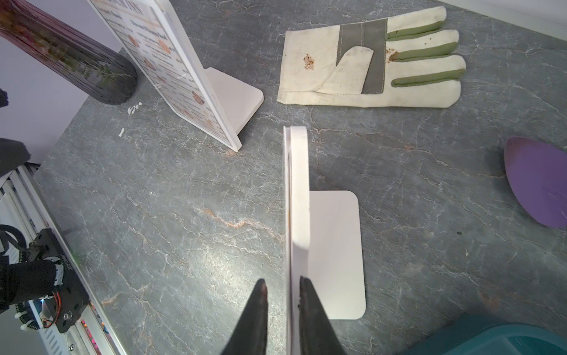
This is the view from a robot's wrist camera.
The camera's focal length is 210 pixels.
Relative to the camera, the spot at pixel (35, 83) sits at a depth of 445 millimetres.
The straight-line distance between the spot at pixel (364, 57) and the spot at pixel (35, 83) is 672 millimetres.
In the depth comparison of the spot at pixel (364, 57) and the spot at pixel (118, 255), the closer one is the spot at pixel (364, 57).
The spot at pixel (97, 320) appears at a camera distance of 372 millimetres.
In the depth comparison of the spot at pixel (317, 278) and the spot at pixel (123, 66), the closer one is the spot at pixel (317, 278).
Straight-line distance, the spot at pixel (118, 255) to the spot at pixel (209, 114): 307 millimetres.
